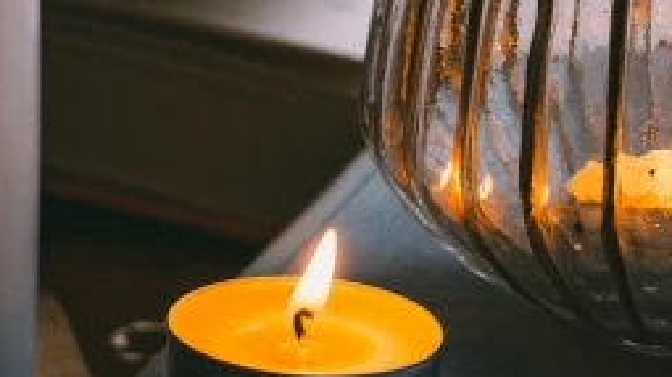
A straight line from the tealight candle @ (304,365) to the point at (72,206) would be 0.133 meters long.
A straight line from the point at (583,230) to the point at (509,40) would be 0.031 meters long.
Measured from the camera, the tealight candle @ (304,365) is 0.540 meters away.
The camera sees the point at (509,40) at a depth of 0.541 meters.
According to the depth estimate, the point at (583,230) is 0.542 meters from the camera.
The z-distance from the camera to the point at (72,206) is 0.663 meters.
